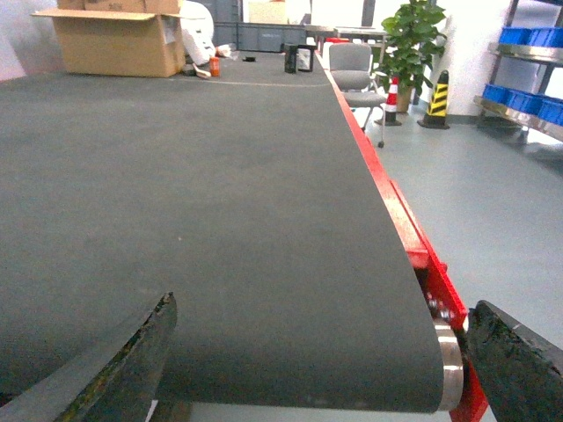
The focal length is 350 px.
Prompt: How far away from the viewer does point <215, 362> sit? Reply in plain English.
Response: Point <215, 362> sits 32 centimeters from the camera.

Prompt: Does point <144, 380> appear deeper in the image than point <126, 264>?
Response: no

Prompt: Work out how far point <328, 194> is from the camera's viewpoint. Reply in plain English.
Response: Looking through the camera, point <328, 194> is about 59 centimeters away.

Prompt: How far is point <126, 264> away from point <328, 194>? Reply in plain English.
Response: The distance of point <126, 264> from point <328, 194> is about 32 centimeters.

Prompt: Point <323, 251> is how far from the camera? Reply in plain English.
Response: From the lens, point <323, 251> is about 44 centimeters away.

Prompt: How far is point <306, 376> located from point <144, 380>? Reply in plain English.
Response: In the real scene, point <306, 376> and point <144, 380> are separated by 26 centimeters, point to point.

